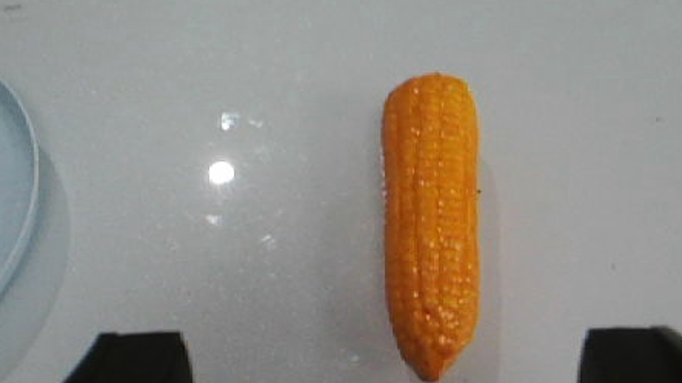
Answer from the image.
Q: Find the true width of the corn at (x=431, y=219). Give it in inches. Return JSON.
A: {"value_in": 1.6}
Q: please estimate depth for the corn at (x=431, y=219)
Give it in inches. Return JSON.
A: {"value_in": 12.3}
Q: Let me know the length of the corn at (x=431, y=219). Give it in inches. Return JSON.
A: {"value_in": 5.3}
